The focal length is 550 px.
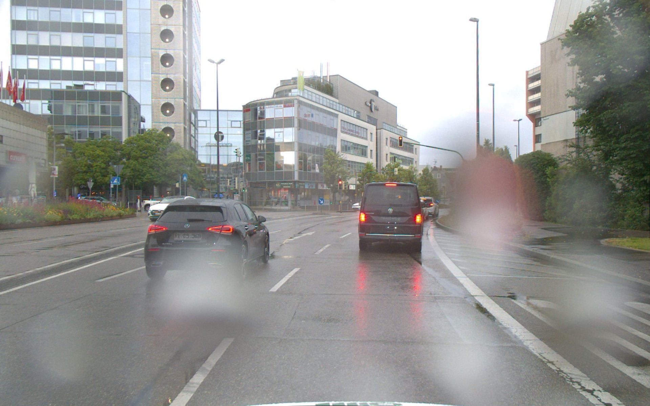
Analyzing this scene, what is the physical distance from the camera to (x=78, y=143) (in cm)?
7566

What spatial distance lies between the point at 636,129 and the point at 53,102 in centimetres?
7915

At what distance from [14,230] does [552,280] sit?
818 inches

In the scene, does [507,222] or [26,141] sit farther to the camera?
[26,141]

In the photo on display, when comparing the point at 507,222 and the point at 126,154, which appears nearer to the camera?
the point at 507,222

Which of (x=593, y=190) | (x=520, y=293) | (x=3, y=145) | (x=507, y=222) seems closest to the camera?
(x=520, y=293)

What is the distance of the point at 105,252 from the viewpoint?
14.4m

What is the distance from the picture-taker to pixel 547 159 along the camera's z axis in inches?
1285

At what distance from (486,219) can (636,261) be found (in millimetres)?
8949

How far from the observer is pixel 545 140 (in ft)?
117

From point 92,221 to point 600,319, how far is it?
26.7 meters

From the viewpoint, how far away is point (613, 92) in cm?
2216

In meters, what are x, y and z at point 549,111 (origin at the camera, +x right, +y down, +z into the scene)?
(14.09, -5.42, 35.05)

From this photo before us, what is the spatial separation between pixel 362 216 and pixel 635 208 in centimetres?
1335

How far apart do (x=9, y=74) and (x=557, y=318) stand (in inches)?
1912

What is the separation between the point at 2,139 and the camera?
4113cm

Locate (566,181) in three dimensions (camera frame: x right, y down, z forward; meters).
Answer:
(12.32, -0.92, 28.58)

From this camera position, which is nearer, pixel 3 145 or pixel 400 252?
pixel 400 252

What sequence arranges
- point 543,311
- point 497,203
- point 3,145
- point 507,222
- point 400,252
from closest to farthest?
point 543,311
point 400,252
point 507,222
point 497,203
point 3,145

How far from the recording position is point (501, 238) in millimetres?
18997

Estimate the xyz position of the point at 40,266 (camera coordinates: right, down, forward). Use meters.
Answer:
(-6.13, 1.36, 11.56)

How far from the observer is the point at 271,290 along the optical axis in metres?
8.88

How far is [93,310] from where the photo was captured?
7.29m
